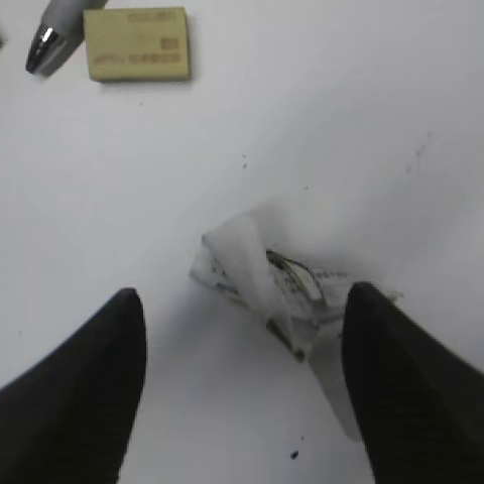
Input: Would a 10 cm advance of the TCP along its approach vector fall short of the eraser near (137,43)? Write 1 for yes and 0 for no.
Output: 0
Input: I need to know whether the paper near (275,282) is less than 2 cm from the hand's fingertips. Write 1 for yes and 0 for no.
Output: 0
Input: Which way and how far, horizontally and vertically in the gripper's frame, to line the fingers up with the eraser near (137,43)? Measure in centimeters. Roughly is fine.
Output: Left 3 cm, then up 6 cm
